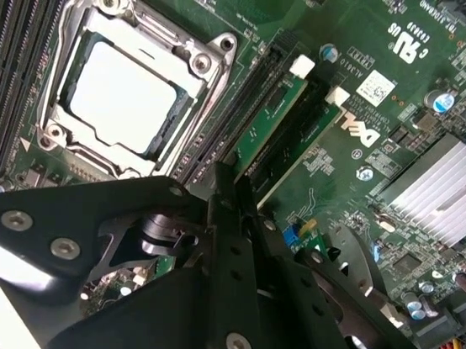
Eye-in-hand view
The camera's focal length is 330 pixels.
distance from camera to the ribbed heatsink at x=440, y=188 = 15.8 cm
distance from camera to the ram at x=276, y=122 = 14.3 cm
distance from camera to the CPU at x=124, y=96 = 15.8 cm
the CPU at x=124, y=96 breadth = 4.4 cm
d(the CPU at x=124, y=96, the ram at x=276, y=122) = 7.2 cm
